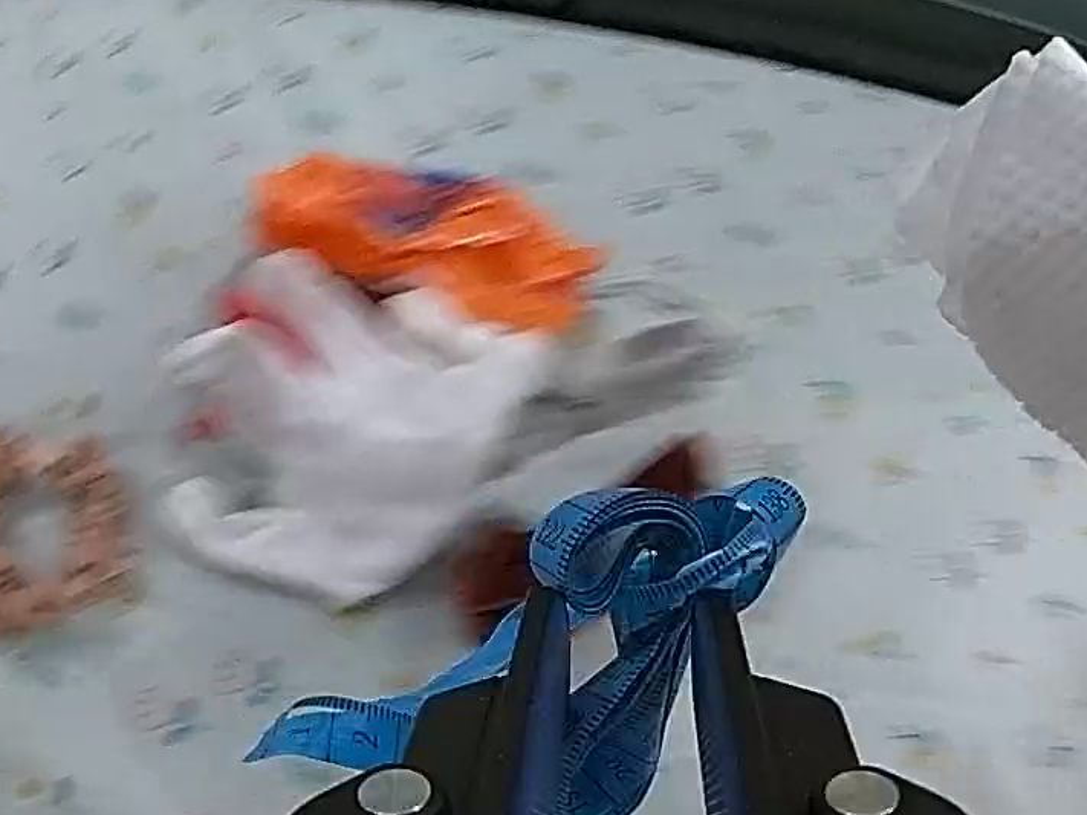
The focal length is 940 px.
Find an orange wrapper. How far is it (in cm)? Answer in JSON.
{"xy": [427, 230], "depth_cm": 30.7}
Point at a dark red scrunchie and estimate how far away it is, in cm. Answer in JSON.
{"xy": [494, 569], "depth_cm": 25.7}
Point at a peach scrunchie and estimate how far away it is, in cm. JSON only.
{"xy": [34, 535], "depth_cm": 26.5}
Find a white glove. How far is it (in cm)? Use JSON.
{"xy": [364, 430], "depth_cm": 27.5}
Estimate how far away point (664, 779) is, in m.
0.269
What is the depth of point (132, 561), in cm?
26.9
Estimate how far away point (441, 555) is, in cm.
29.2
